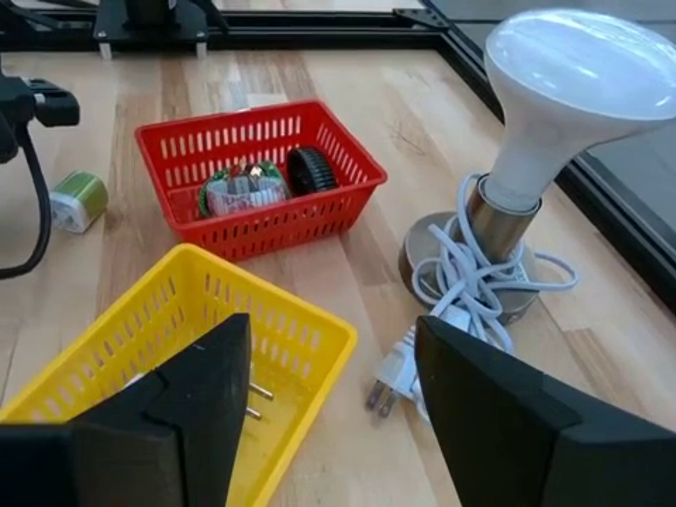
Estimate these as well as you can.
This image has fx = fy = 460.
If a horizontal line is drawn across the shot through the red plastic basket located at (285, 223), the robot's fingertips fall below it.
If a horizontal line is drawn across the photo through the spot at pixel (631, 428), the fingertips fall above it.
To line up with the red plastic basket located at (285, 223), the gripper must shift left.
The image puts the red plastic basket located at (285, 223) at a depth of 12 in.
